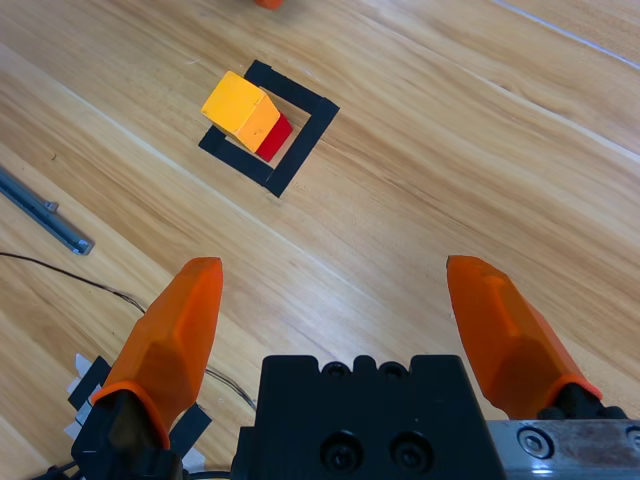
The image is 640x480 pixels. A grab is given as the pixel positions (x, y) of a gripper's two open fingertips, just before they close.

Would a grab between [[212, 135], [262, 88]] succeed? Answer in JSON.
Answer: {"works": true}

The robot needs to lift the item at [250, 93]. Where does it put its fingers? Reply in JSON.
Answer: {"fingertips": [[223, 166], [275, 75]]}

